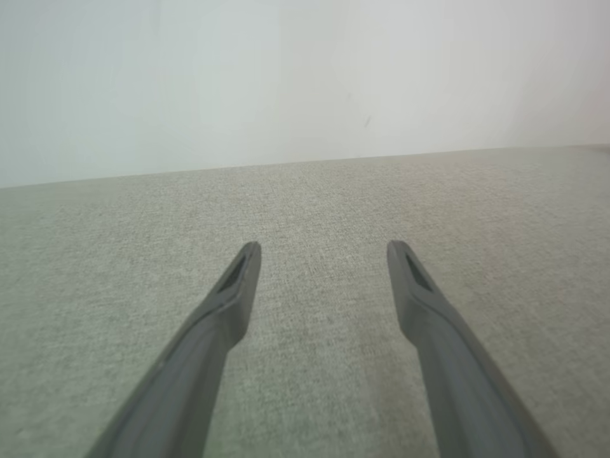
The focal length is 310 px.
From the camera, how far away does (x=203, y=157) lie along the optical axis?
0.46 m

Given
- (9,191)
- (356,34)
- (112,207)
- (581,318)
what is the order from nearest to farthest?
(581,318) → (112,207) → (9,191) → (356,34)

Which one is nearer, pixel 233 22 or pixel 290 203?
pixel 290 203

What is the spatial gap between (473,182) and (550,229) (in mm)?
81

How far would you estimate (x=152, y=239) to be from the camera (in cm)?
17.3

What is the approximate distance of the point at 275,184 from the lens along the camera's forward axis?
0.802ft

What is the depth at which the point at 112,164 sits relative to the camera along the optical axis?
0.43m

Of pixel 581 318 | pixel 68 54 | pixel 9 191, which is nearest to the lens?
pixel 581 318

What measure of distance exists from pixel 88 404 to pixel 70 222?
136 millimetres

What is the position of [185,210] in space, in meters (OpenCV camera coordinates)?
(-0.077, -0.012, 0.203)

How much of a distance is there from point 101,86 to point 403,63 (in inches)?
16.04

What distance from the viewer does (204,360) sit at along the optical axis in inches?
2.74

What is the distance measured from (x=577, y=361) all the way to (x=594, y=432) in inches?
1.10

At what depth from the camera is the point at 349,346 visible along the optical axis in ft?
0.37

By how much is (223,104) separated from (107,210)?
272 mm

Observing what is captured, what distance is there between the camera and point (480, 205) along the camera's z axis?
0.21 m

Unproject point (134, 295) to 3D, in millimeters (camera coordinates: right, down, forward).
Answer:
(-75, 29, 137)

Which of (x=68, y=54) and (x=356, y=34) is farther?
(x=356, y=34)

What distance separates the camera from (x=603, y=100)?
22.16 inches

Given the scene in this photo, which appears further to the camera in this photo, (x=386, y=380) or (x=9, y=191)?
(x=9, y=191)

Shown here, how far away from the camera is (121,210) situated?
0.681 ft

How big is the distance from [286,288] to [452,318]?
0.263 feet

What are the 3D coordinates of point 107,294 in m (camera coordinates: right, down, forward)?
(-0.088, 0.029, 0.137)
